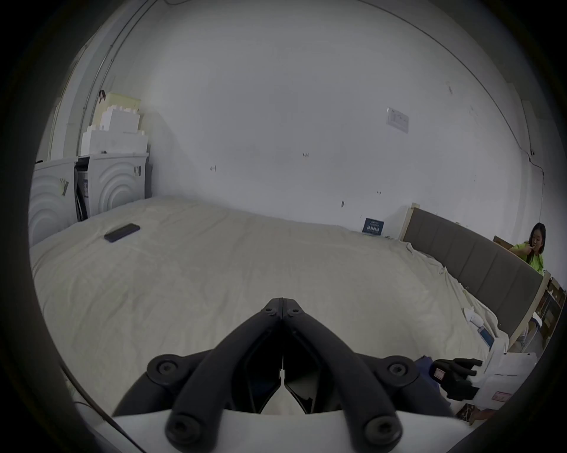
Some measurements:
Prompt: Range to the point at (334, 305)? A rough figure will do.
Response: Close to 0.41m.

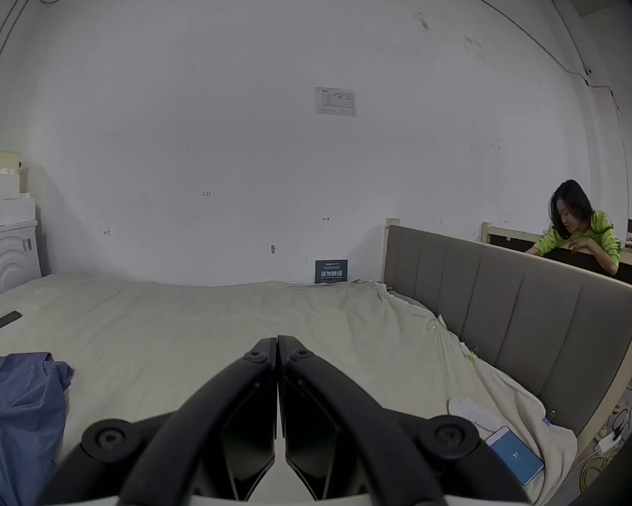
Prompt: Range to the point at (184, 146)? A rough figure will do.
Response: Close to 1.01m.

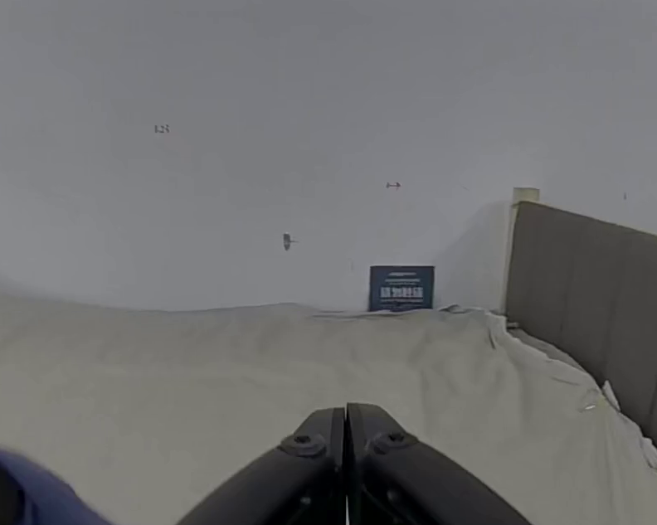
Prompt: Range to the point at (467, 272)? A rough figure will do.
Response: Close to 1.28m.

